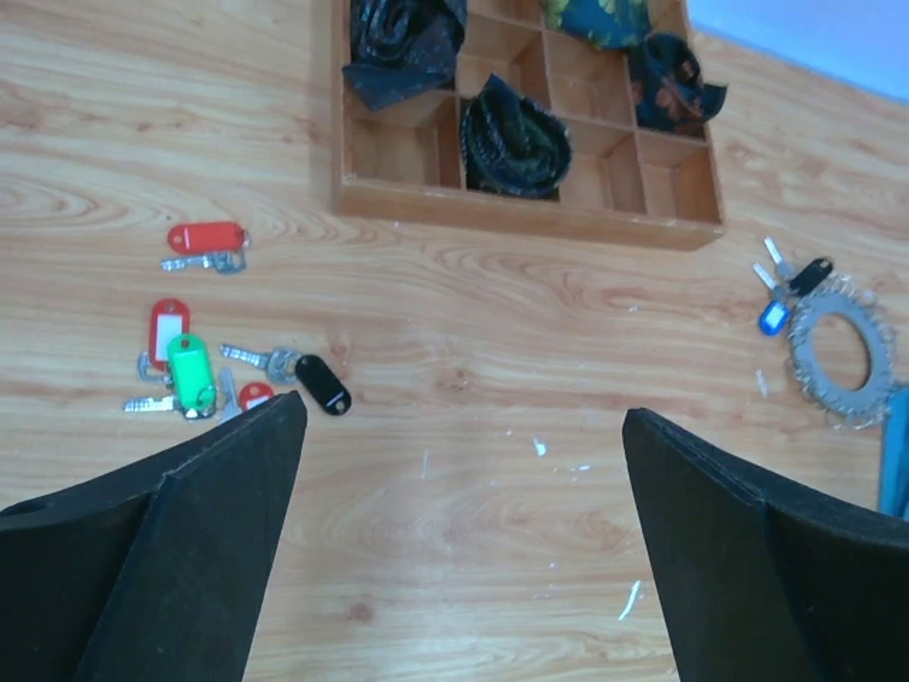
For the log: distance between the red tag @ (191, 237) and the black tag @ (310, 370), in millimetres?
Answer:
121 millimetres
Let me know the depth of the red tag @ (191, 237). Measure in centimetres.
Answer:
37.5 centimetres
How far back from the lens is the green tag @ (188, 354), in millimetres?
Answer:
354 millimetres
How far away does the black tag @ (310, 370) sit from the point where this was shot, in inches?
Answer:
15.0 inches
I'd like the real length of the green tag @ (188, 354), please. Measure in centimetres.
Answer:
5.4 centimetres
